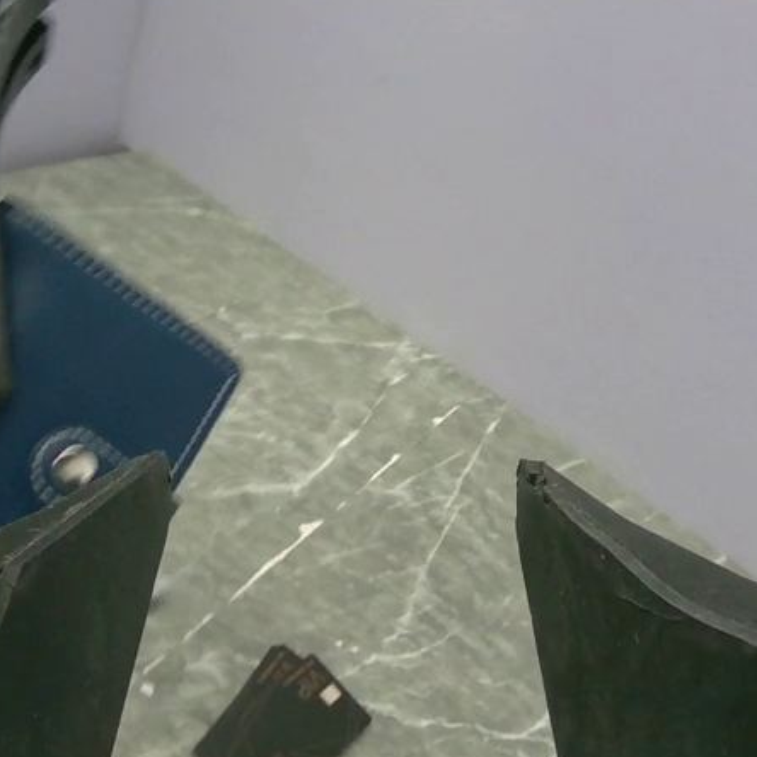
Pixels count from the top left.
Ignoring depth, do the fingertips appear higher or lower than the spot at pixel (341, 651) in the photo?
In the photo, the fingertips appear higher than the spot at pixel (341, 651).

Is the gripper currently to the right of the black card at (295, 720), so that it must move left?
yes

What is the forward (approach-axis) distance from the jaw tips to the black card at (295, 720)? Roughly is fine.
About 4 cm, forward only.

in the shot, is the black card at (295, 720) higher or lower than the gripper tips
The black card at (295, 720) is lower in the shot.

